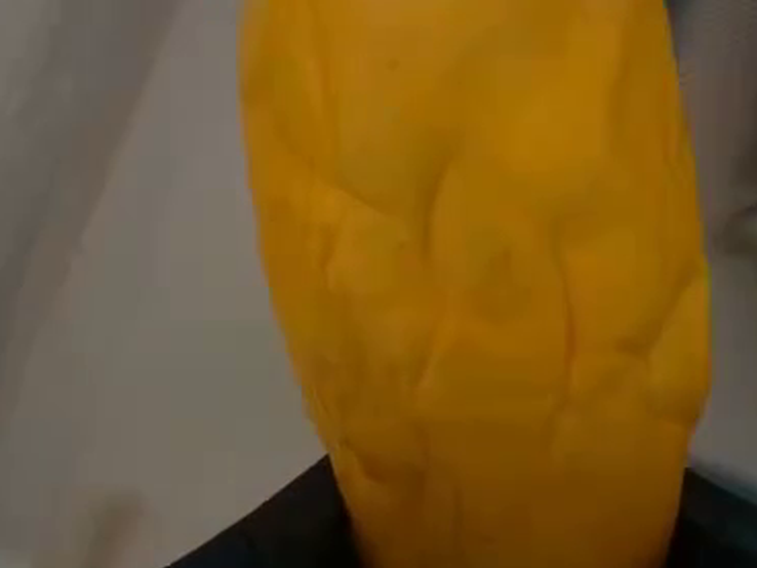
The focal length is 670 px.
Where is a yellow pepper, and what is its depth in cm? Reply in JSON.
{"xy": [476, 189], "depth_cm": 6.9}
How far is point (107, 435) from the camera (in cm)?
19.5
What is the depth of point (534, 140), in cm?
6.8
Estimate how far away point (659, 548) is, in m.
0.082
